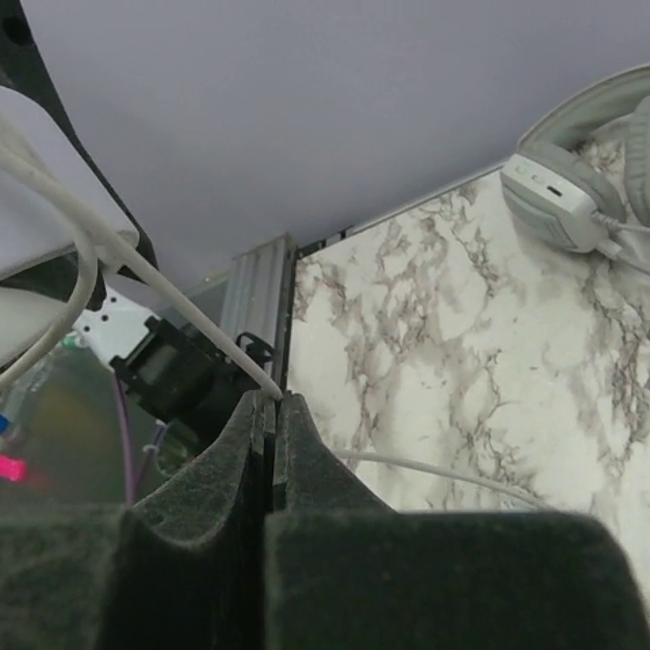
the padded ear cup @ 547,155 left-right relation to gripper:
right
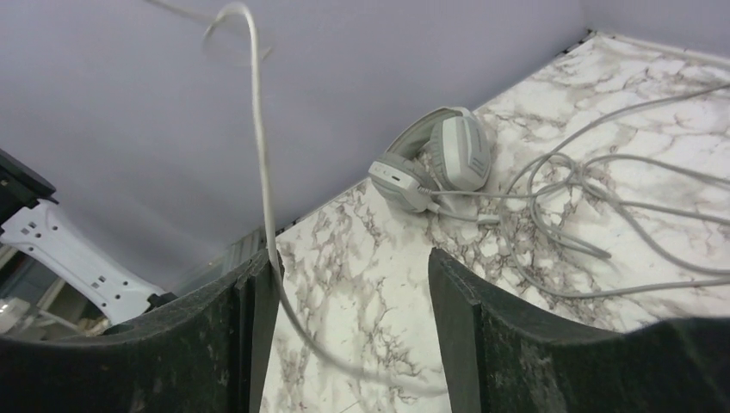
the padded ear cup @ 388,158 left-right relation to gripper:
right
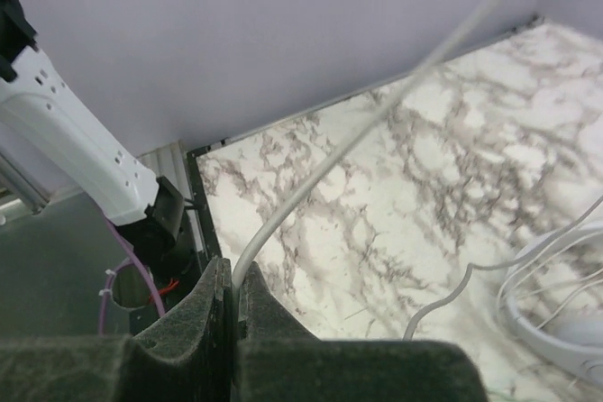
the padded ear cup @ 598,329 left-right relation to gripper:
right
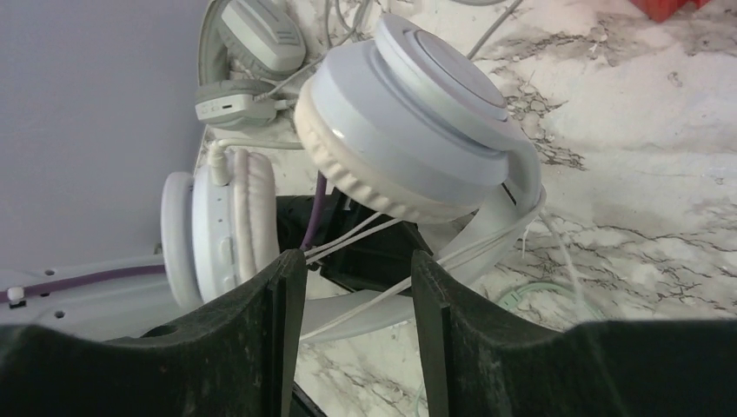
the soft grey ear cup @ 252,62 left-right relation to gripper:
left
